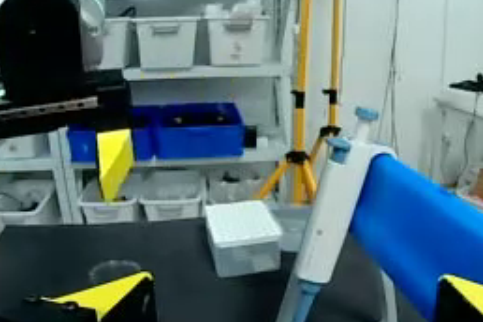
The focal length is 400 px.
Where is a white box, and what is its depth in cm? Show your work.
Position in the image: (242, 229)
Opposite edges: (211, 243), (281, 232)
Size in the image = sqrt((281 - 211)**2 + (243 - 232)**2) = 71 px
Actual size ~ 10.6 cm
Distance from the camera = focal length * actual size / size in the image = 400 * 10.6 / 71 = 59.7 cm
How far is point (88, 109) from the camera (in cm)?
25.2
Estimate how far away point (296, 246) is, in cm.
60.4
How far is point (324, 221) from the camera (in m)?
0.30
